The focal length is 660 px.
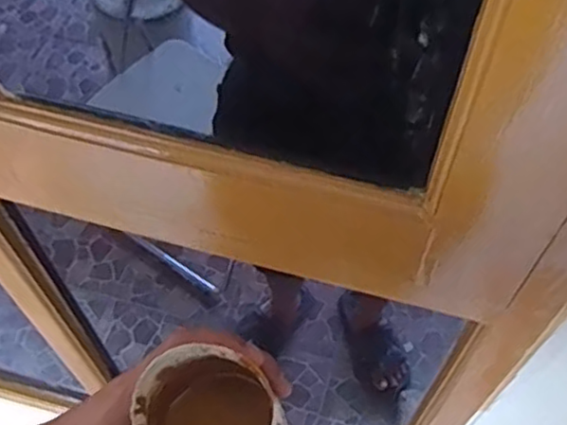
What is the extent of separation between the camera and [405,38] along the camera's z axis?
32.7 centimetres

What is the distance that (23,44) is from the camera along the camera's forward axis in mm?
2276

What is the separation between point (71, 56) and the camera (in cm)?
226.2

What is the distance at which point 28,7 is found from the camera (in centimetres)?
238.2

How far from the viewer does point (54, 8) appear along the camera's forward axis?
2400 millimetres

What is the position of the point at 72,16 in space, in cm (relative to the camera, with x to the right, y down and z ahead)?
(-71.6, -66.6, 237.3)

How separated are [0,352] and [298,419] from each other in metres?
0.760

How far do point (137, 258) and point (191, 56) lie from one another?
1.857 ft

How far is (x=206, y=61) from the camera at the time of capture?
1.628 metres

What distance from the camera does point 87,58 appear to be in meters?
2.224

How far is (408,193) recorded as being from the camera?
0.422 meters

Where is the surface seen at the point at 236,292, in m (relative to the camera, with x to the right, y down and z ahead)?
(-0.119, 0.214, 1.725)

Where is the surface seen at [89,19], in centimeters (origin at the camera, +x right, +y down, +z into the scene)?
(-65.8, -65.7, 237.1)

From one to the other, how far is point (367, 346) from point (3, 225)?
1.127 m

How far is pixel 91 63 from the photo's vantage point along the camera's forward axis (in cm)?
220.9

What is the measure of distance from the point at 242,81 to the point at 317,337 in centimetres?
94.1
